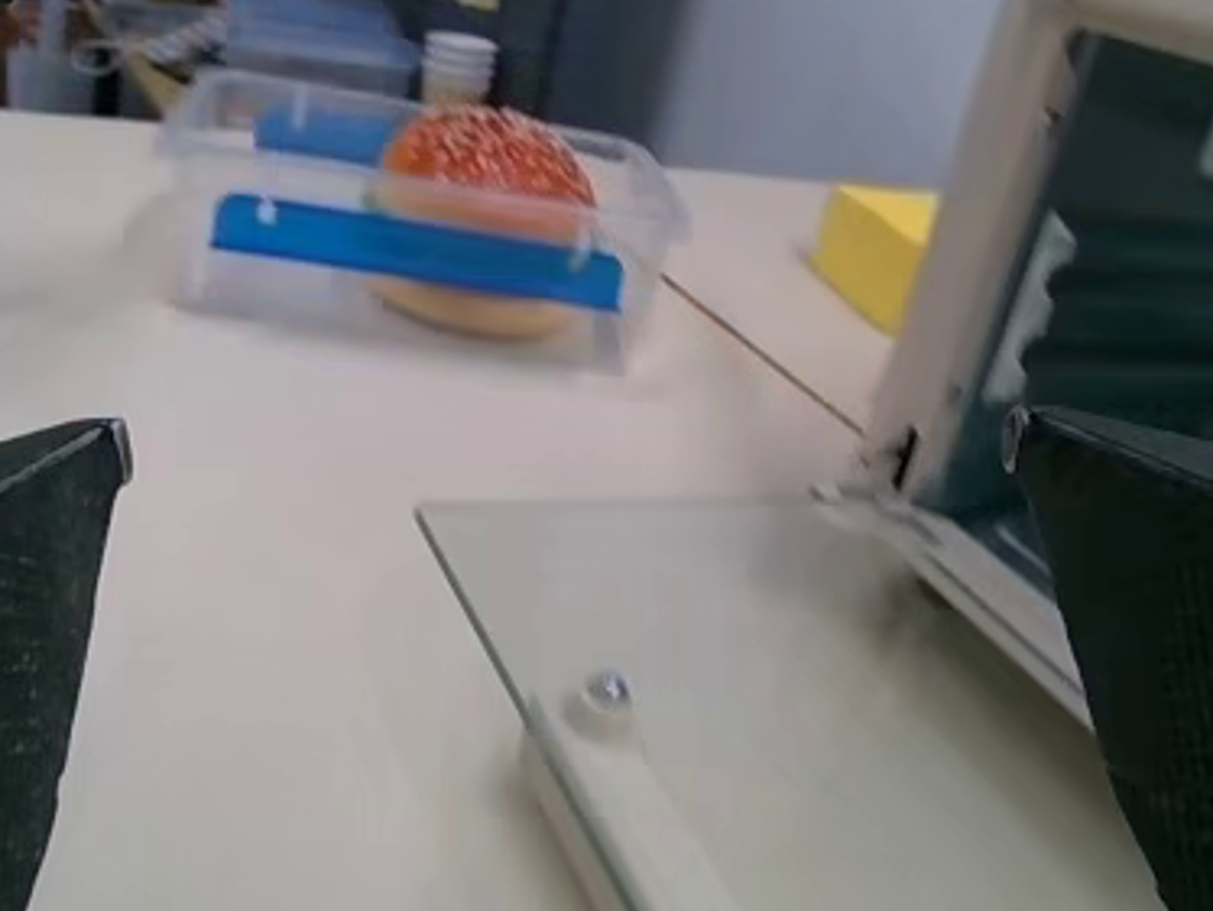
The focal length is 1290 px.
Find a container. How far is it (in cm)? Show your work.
Pixel: (274, 228)
Opposite edges: (177, 183), (660, 266)
Size in pixels = √((660 − 177)² + (266 − 183)²) = 490 px
Real size ≈ 17.7 cm
Distance from the camera = focal length × real size / size in pixels = 1290 × 17.7 / 490 = 46.6 cm
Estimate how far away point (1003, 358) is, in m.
0.355
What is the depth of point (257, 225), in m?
0.451
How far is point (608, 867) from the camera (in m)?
0.239
